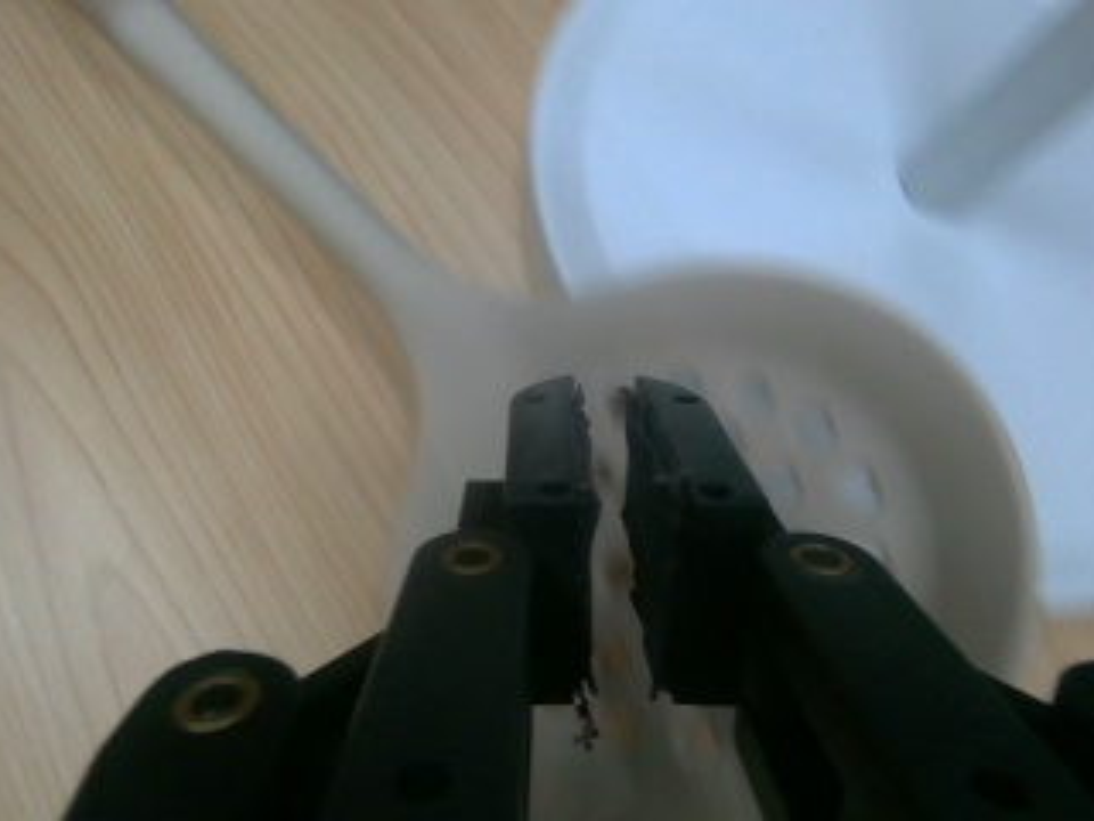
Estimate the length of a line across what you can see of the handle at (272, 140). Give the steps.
Real size ≈ 1.5 cm
Endpoints: (246, 167), (290, 123)
Apparent size = √((290 − 246)² + (167 − 123)²) = 62 px
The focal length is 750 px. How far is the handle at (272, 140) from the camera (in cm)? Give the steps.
Distance from the camera = focal length × real size / apparent size = 750 × 1.5 / 62 = 18.1 cm
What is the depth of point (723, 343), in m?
0.135
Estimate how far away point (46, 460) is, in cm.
14.5
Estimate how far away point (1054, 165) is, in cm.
20.3
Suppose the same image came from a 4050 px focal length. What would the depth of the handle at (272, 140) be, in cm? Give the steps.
Distance from the camera = focal length × real size / apparent size = 4050 × 1.5 / 62 = 98.0 cm
